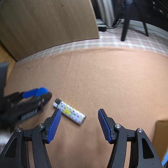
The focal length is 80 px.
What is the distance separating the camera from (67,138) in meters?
0.143

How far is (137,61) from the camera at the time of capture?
170 millimetres

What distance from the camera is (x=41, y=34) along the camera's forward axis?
251mm

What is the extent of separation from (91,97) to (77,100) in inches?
1.31

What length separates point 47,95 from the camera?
0.180 metres

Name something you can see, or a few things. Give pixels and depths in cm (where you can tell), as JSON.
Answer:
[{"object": "tan cloth", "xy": [104, 77], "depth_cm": 17.8}, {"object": "cardboard box", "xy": [162, 135]}, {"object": "lighter", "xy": [69, 111], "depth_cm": 15.7}]

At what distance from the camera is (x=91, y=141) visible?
129 millimetres

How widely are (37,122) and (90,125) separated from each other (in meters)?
0.148

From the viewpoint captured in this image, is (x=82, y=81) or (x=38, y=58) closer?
(x=82, y=81)

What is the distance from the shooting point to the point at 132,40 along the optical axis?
0.681 feet

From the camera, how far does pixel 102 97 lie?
0.161 m

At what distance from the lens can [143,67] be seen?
0.523 ft

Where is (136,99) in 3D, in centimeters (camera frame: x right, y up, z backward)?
(11.1, -2.9, -13.9)

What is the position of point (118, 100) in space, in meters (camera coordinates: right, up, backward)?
(0.070, -0.032, -0.150)

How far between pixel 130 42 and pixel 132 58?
77 mm

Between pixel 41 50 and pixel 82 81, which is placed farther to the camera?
pixel 41 50

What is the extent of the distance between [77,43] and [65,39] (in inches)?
2.08
